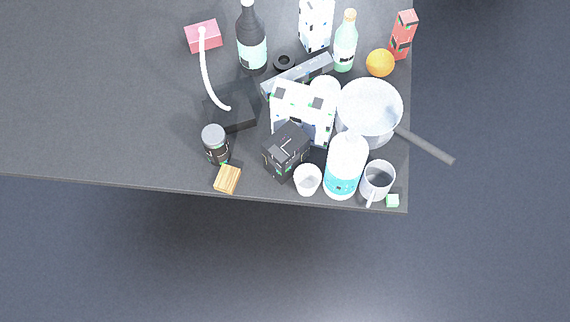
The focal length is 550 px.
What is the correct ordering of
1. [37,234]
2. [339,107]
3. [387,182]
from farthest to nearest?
[37,234] > [339,107] > [387,182]

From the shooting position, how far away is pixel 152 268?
2245mm

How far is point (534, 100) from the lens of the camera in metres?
2.525

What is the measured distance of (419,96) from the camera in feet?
8.317

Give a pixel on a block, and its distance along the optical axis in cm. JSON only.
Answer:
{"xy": [227, 178], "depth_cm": 141.3}

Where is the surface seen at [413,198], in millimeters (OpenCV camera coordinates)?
(548, 159, 2353)

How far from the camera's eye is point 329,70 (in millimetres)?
1557

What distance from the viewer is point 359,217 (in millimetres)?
2322

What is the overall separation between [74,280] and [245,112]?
48.60 inches

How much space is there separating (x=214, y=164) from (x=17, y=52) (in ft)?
2.239

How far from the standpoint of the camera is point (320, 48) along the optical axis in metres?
1.586

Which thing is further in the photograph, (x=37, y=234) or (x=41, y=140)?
(x=37, y=234)

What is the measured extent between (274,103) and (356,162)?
25.8 cm

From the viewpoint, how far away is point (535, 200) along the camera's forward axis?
2346mm

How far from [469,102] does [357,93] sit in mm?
1201

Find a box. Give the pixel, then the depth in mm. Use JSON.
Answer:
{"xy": [304, 109], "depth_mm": 1299}

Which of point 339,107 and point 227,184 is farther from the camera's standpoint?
point 339,107

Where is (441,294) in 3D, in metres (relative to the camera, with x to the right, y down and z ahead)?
(0.623, 0.532, 2.203)

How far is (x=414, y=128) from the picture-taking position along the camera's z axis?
247.4 cm
